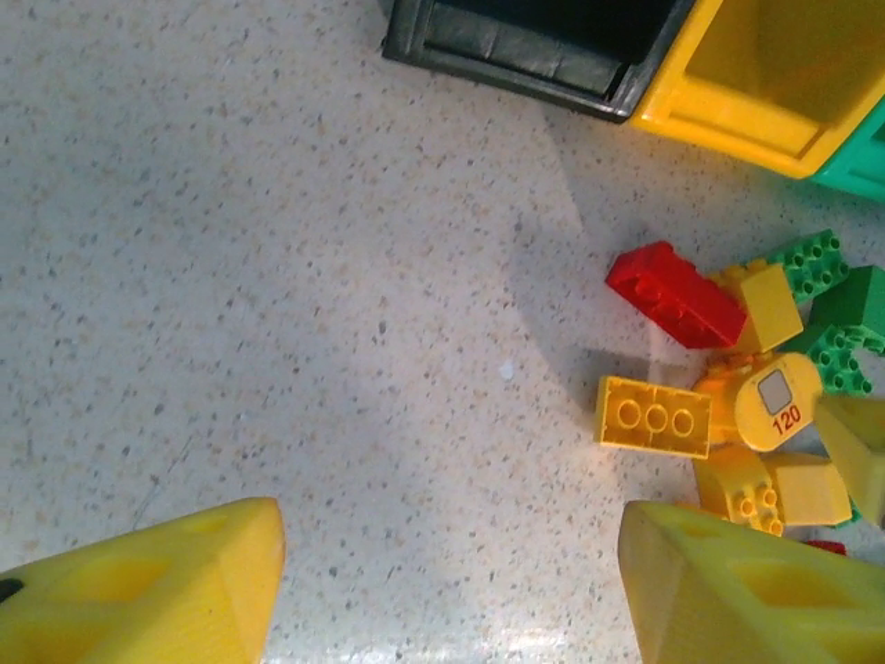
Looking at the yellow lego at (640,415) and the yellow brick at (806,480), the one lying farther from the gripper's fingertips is the yellow brick.
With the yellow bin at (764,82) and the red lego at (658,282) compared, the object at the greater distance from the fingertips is the yellow bin.
